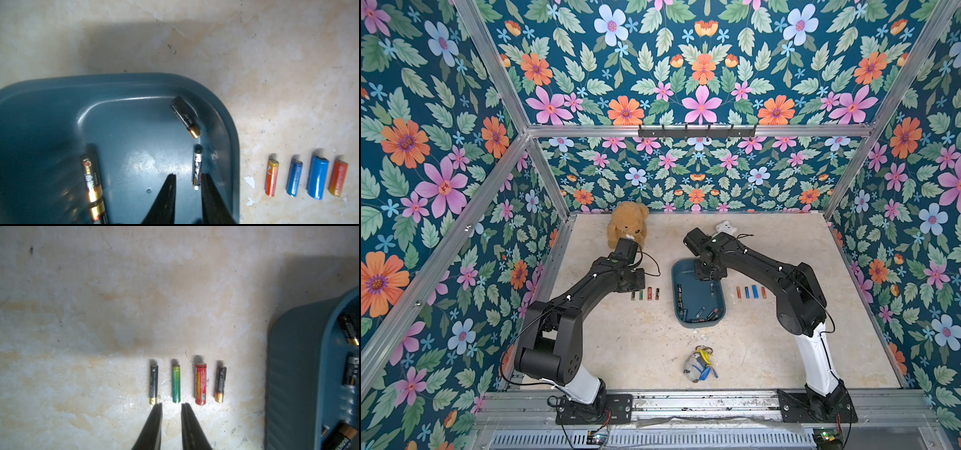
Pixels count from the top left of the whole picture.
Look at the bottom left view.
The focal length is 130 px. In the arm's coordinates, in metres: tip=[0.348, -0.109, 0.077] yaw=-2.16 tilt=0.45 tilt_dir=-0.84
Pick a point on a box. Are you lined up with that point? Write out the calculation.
Box: pixel (295, 371)
Going straight down, the gripper lands at: (169, 379)
Offset right in the picture ~ 0.124 m
Offset up in the picture ~ 0.018 m
Picture right, in the arm's axes = (cos(yaw), sin(yaw)) = (cos(-2.16), sin(-2.16)) = (-0.556, -0.831)
Picture up, in the arm's axes = (-sin(yaw), cos(yaw)) = (0.831, -0.556)
Move = offset right * picture right + offset up * picture up = 0.124 * (-0.556, -0.831) + 0.018 * (0.831, -0.556) = (-0.054, -0.113) m
Goal = tip + move = (0.348, -0.109) + (-0.054, -0.113) = (0.294, -0.222) m
Distance to move = sqrt((-0.054)**2 + (-0.113)**2) = 0.125 m
Lined up (within 0.02 m)? 0.125 >= 0.02, so no
